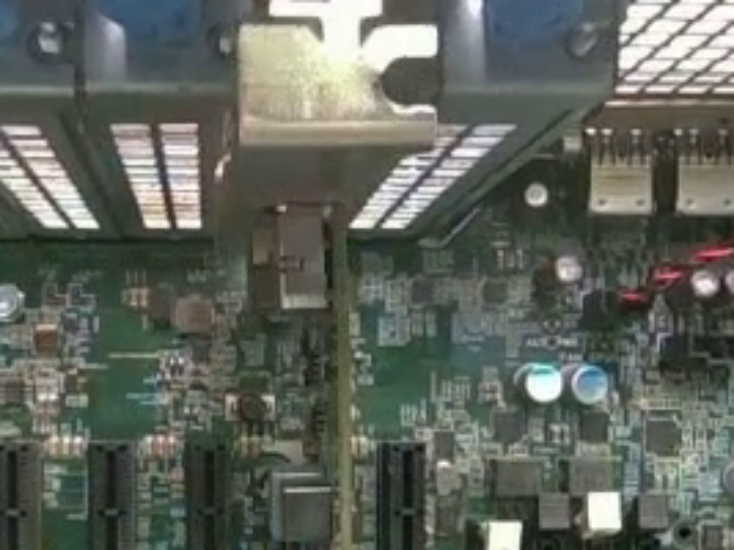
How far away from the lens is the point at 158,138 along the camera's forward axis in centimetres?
14.7

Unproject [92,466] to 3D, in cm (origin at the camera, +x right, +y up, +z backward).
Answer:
(-5.7, -3.9, -21.7)

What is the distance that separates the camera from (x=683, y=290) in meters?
0.242

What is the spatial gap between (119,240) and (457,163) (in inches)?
3.62

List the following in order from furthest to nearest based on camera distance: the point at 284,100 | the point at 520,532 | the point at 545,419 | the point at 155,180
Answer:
the point at 545,419 → the point at 520,532 → the point at 155,180 → the point at 284,100

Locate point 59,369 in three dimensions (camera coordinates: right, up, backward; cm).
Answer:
(-6.6, -2.0, -22.6)

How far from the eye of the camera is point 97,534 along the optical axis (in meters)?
0.221

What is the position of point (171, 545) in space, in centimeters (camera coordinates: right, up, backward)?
(-4.2, -5.8, -22.5)

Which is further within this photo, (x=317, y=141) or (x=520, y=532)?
(x=520, y=532)

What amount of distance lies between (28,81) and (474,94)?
0.170 ft

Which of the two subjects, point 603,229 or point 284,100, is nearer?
point 284,100

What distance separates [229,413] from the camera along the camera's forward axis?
230 millimetres

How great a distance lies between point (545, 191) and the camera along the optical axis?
23.1cm

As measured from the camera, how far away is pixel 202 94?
0.421 feet

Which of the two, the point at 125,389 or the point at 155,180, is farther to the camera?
the point at 125,389

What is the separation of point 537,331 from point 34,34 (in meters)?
0.145

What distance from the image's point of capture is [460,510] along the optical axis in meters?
0.235

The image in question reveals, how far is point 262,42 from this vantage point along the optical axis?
0.127m

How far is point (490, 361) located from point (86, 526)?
0.094 metres

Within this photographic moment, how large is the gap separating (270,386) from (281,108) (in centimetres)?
11.4

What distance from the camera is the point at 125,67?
0.126 m

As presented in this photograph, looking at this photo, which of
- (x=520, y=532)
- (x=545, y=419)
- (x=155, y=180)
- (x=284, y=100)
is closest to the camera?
(x=284, y=100)

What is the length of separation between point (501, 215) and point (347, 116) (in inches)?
4.70
